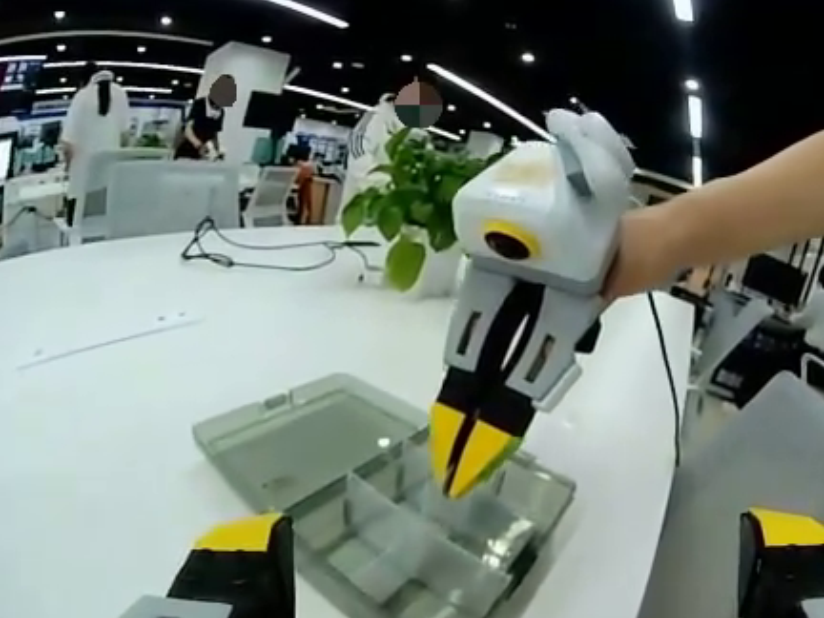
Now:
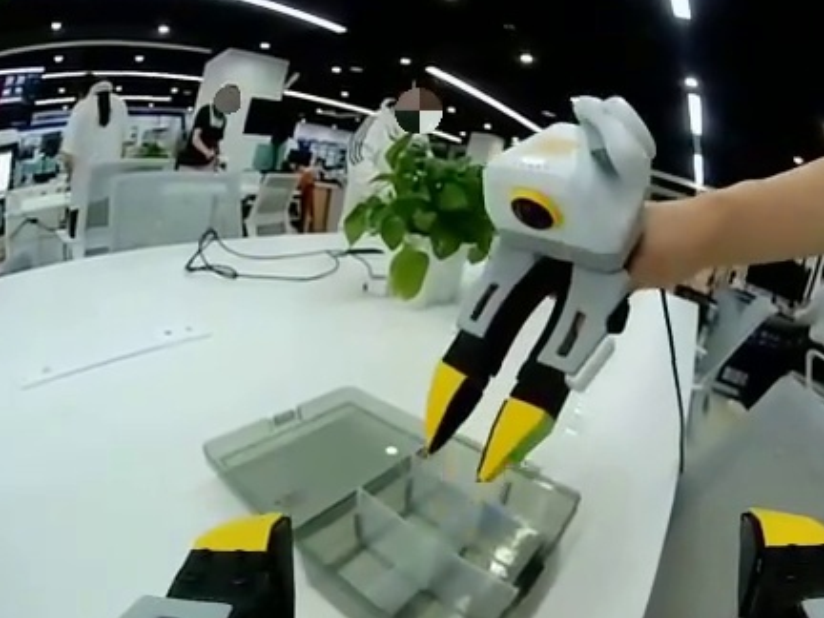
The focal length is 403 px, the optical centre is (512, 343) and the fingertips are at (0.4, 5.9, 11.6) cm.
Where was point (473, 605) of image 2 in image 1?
[466, 597]
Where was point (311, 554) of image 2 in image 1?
[299, 539]
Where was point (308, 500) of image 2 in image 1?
[296, 483]
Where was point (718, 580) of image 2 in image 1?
[716, 578]
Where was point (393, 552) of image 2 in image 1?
[383, 539]
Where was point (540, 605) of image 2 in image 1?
[533, 596]
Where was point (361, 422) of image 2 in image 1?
[353, 408]
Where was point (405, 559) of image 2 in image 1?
[395, 547]
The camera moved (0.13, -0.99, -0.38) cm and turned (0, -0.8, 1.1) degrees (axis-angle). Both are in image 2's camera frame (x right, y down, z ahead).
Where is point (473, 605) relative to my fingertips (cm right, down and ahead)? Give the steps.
In image 1: (466, 597)
Lens distortion: too large to triangulate
Estimated depth ≈ 19.9 cm
Right of the camera ≈ -2.3 cm
Down from the camera ≈ 15.4 cm
From the fingertips = (right, down, depth) − fingertips = (-2.3, 15.4, 19.9) − (0.4, 5.9, 11.6) = (-2.7, 9.5, 8.3) cm
If I closed now, would that point be between the fingertips? no
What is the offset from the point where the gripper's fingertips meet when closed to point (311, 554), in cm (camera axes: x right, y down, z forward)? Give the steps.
In image 1: (299, 539)
Lens distortion: too large to triangulate
Estimated depth ≈ 17.0 cm
Right of the camera ≈ -10.5 cm
Down from the camera ≈ 11.0 cm
From the fingertips = (right, down, depth) − fingertips = (-10.5, 11.0, 17.0) − (0.4, 5.9, 11.6) = (-10.9, 5.1, 5.4) cm
If I closed now, would that point be between the fingertips? no
